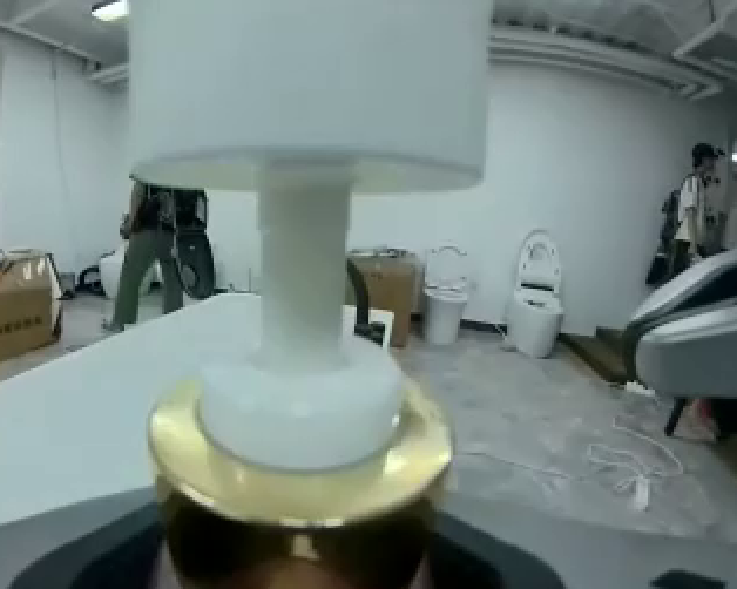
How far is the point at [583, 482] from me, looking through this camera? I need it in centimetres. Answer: The point at [583, 482] lies at roughly 132.9 centimetres from the camera.
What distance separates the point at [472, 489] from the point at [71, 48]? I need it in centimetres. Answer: The distance separating the point at [472, 489] and the point at [71, 48] is roughly 460.1 centimetres.
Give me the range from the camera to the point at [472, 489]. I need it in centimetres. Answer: The depth of the point at [472, 489] is 122.2 centimetres.
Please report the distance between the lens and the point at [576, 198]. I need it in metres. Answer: The depth of the point at [576, 198] is 2.998 metres.
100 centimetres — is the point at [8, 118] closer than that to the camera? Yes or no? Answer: No
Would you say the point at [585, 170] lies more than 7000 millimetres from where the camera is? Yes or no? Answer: No
